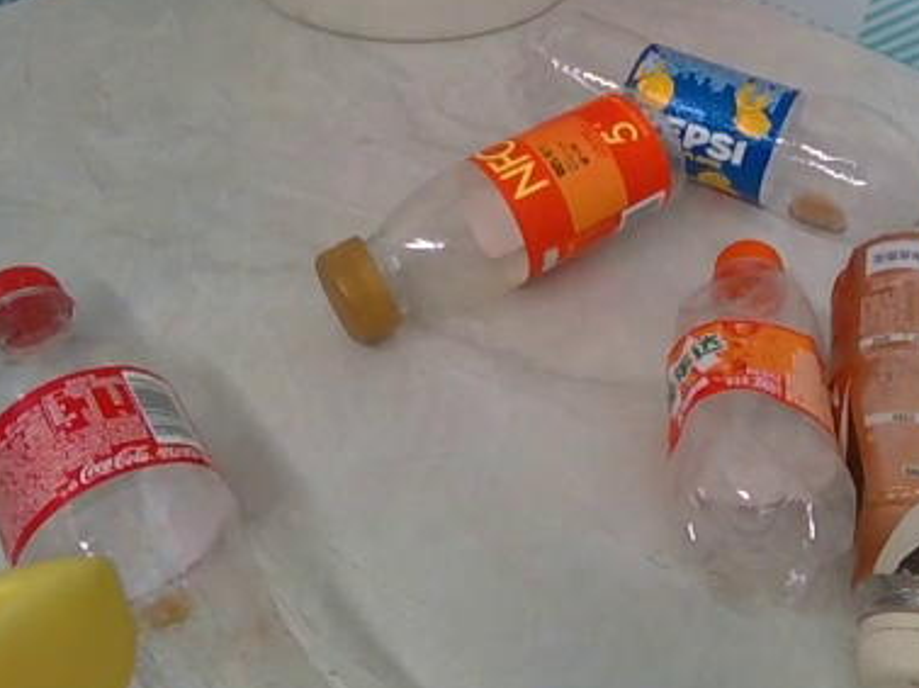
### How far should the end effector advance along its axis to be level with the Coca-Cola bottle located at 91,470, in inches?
Roughly 5.7 in ahead of the tips.

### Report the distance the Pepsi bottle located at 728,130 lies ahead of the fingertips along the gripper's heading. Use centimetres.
The Pepsi bottle located at 728,130 is 34.8 cm ahead.

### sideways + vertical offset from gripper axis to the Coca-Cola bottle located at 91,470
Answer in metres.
It's 0.144 m left and 0.105 m down.

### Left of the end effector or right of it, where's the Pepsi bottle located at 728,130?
Right, no doubt.

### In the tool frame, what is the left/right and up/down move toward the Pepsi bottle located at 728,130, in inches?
You'd move 2.4 in right and 3.0 in down.

